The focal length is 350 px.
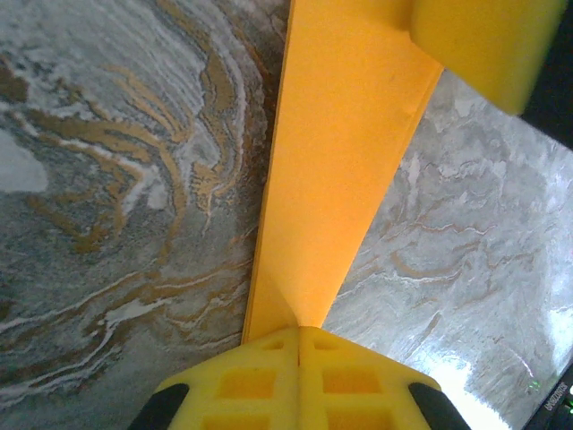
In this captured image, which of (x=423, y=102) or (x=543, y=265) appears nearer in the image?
(x=423, y=102)

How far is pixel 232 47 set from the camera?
0.06 meters

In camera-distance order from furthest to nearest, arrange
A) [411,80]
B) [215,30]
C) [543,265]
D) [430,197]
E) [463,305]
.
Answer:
1. [543,265]
2. [463,305]
3. [430,197]
4. [411,80]
5. [215,30]

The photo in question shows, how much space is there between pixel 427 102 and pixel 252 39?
56 millimetres

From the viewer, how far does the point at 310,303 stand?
8.9 centimetres

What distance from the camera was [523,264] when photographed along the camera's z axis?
19.1 centimetres

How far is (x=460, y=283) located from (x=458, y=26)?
0.11m

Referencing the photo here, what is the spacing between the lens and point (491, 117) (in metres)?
0.13

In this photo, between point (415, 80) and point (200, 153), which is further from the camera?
point (415, 80)

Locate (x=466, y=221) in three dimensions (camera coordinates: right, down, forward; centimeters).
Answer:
(6.8, 0.2, 13.6)

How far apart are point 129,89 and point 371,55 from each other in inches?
2.01

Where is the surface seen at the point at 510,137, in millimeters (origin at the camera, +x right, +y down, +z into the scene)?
(89, -32, 141)

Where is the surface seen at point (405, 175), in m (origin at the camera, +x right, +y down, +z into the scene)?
(0.034, -0.012, 0.105)

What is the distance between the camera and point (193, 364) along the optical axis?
77 millimetres

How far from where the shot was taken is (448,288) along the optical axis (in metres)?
0.14

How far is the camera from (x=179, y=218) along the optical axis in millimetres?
66

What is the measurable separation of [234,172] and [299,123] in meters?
0.02

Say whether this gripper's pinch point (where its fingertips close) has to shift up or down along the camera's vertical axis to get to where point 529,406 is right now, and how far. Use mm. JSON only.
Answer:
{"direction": "down", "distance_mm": 128}

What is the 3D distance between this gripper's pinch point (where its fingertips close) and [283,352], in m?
0.02

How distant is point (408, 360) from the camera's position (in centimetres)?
13.8

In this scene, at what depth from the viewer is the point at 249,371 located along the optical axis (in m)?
0.07

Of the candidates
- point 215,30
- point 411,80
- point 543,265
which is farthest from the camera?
point 543,265

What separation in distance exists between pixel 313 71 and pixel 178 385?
6.5cm

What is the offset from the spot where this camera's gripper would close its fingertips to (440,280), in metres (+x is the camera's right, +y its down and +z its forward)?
(0.057, -0.010, 0.043)

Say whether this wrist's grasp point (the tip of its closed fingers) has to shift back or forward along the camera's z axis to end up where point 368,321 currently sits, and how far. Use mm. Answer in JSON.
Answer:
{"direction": "forward", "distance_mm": 20}

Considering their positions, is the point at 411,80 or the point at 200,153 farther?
the point at 411,80
